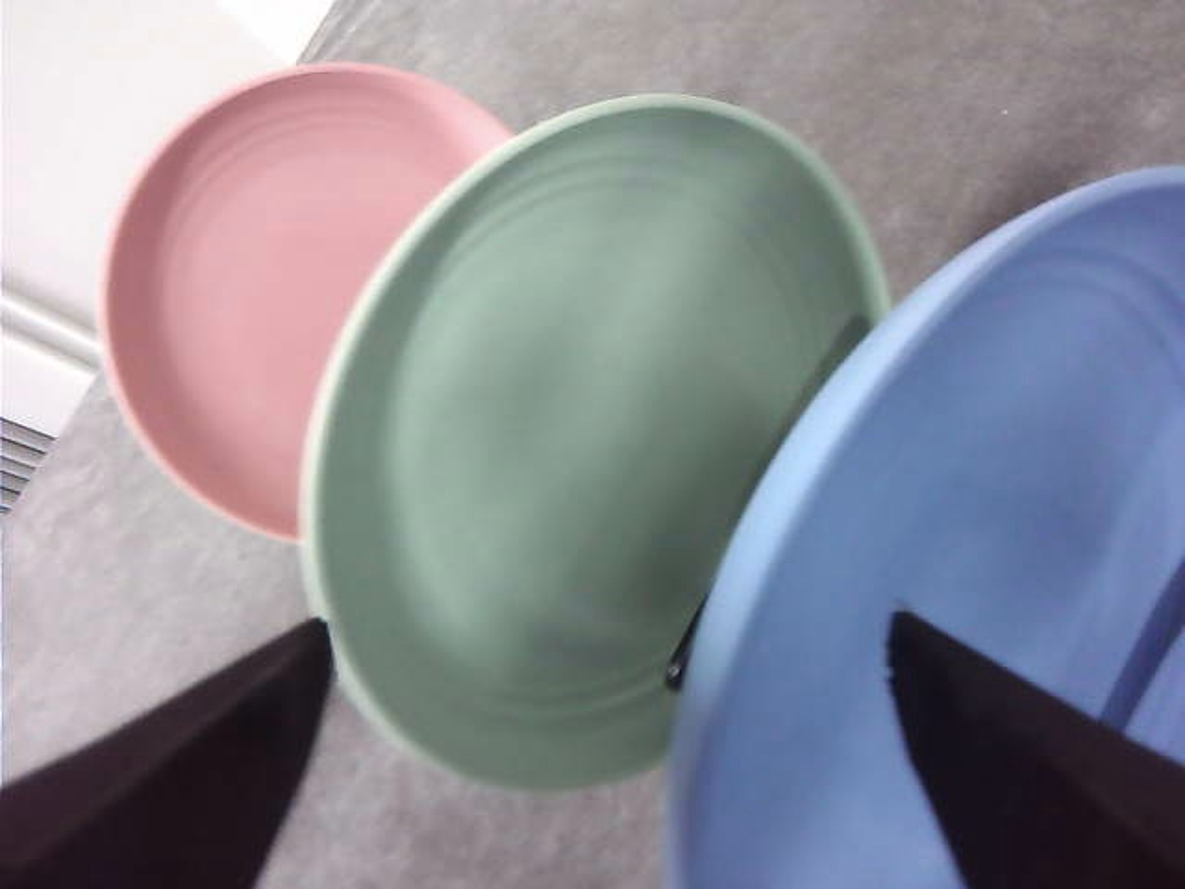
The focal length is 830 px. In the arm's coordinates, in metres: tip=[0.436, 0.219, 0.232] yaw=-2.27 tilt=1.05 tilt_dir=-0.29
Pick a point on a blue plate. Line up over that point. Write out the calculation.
Blue plate: pixel (984, 499)
Spot straight below the gripper: (961, 810)
Offset right in the picture ~ 0.045 m
Offset up in the picture ~ 0.039 m
Picture right, in the arm's axes = (cos(yaw), sin(yaw)) = (cos(-2.27), sin(-2.27)) = (-0.644, -0.765)
Picture up, in the arm's axes = (-sin(yaw), cos(yaw)) = (0.765, -0.644)
Move = offset right * picture right + offset up * picture up = 0.045 * (-0.644, -0.765) + 0.039 * (0.765, -0.644) = (0.001, -0.060) m
Target = tip + move = (0.436, 0.219) + (0.001, -0.060) = (0.437, 0.159) m
Length of the move = sqrt(0.001**2 + (-0.060)**2) = 0.060 m
Lined up already (within 0.02 m)? 0.060 >= 0.02, so no
